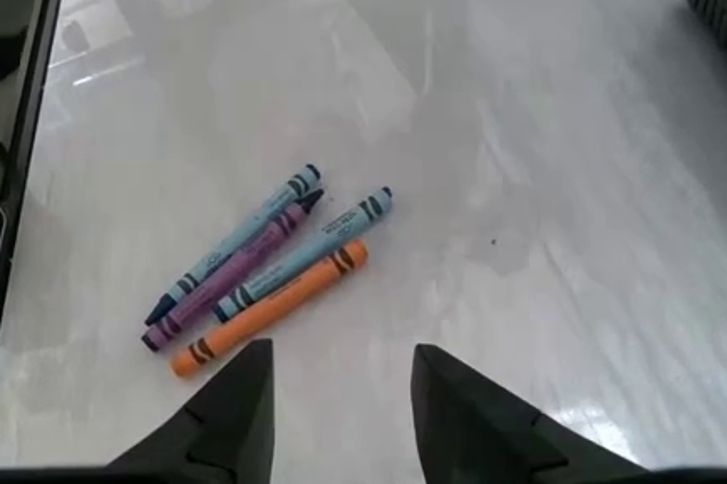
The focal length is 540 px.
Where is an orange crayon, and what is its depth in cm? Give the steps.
Pixel: (345, 258)
Edges: (175, 370), (364, 248)
Size in pixels = √((364 − 175)² + (370 − 248)²) = 225 px
True size ≈ 8.2 cm
Distance = focal length × true size ÷ size in pixels = 540 × 8.2 ÷ 225 = 19.7 cm
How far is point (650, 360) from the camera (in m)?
0.160
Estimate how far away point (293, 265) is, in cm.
20.8
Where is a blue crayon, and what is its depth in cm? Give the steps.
Pixel: (305, 181)
Edges: (156, 306), (318, 171)
Size in pixels = √((318 − 156)² + (306 − 171)²) = 211 px
True size ≈ 8.5 cm
Distance = focal length × true size ÷ size in pixels = 540 × 8.5 ÷ 211 = 21.8 cm
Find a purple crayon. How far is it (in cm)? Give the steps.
Pixel: (263, 245)
Edges: (148, 346), (322, 191)
Size in pixels = √((322 − 148)² + (346 − 191)²) = 233 px
True size ≈ 9.2 cm
Distance = focal length × true size ÷ size in pixels = 540 × 9.2 ÷ 233 = 21.3 cm
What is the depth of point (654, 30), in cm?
22.9
